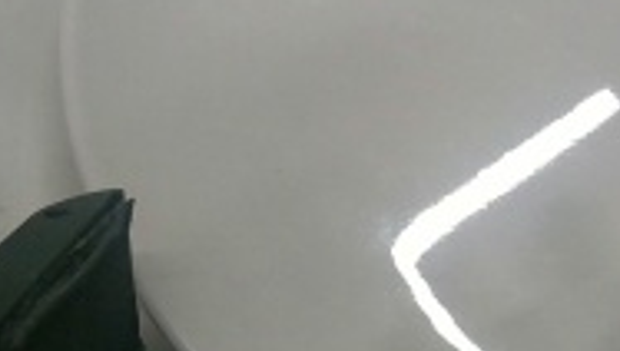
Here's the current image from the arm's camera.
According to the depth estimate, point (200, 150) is 13.5 cm from the camera.
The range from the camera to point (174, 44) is 15.0 cm.
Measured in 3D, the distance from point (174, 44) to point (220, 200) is 3.9 cm.
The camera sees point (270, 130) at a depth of 14.1 cm.
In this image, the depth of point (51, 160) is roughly 11.2 cm.
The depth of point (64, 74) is 12.9 cm.
